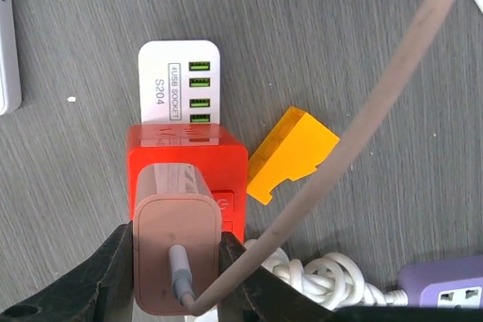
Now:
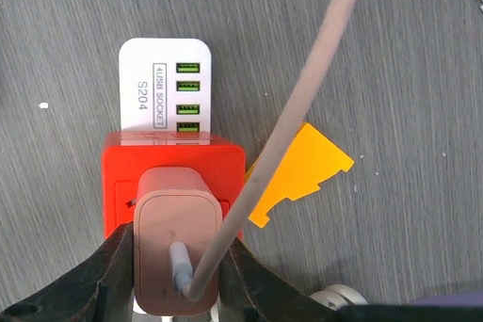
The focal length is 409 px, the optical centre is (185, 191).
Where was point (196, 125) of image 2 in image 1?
[207, 116]
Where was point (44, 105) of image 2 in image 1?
[72, 99]
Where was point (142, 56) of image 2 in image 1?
[159, 57]
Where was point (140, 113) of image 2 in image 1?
[158, 107]
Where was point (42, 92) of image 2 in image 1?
[70, 87]
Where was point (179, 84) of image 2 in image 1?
[191, 80]
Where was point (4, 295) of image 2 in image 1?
[42, 264]
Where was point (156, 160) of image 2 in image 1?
[174, 156]
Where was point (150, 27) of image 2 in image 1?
[164, 27]
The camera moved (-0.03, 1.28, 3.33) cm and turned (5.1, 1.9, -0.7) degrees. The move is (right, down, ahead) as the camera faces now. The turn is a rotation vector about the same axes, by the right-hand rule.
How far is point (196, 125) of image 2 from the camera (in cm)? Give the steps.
Match in image 1: (207, 116)
Lens distortion: small
Without the rotation = (207, 116) rotated by (-5.1, -1.9, 0.7) degrees = (194, 153)
Shift in y = 153 - 125 = 28 px
Pixels from centre = 153 - 191 = -38 px
Depth = (focal length * move down - pixels from centre * move ahead) / shift = (409 * 1.28 - (-38) * 3.33) / 28 = (523.52 - (-126.54)) / 28 = 650.06 / 28 = 23.2 cm
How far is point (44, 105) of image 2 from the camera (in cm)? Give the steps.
Match in image 1: (72, 99)
Lens distortion: small
Without the rotation = (72, 99) rotated by (-5.1, -1.9, 0.7) degrees = (60, 134)
Shift in y = 134 - 105 = 29 px
Pixels from centre = 134 - 191 = -57 px
Depth = (focal length * move down - pixels from centre * move ahead) / shift = (409 * 1.28 - (-57) * 3.33) / 29 = (523.52 - (-189.81)) / 29 = 713.33 / 29 = 24.6 cm
